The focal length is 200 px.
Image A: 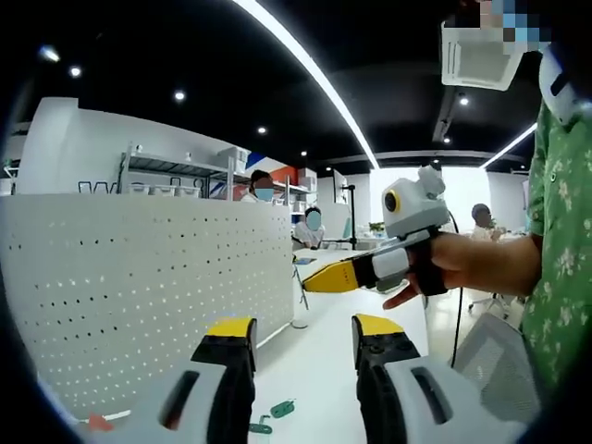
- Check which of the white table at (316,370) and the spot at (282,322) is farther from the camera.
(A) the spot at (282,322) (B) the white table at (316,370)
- A
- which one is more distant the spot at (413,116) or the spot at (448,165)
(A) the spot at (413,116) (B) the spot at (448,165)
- B
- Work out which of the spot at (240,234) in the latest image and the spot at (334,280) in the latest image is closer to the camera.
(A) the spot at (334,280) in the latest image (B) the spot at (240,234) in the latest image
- A
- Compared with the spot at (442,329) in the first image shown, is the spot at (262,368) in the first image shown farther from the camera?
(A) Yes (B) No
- B
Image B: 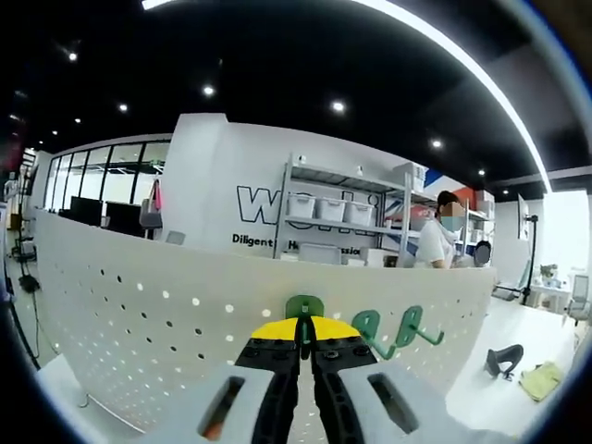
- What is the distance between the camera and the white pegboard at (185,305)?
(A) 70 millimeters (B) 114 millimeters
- B
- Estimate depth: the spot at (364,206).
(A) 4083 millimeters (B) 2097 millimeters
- B
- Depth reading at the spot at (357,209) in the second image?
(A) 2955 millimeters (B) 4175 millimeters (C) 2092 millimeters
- C
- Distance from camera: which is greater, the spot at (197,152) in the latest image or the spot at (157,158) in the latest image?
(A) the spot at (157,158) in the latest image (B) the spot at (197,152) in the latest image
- A
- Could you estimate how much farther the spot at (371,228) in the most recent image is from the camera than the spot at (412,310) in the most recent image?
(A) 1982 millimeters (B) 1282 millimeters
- A
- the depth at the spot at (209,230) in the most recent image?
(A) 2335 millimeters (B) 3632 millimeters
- A
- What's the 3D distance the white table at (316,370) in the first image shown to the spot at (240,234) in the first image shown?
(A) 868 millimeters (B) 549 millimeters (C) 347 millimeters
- C
